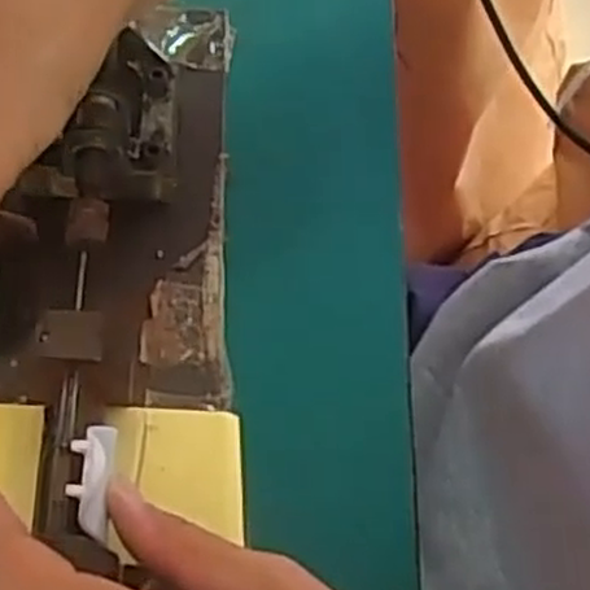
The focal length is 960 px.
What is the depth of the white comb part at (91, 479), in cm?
28.8
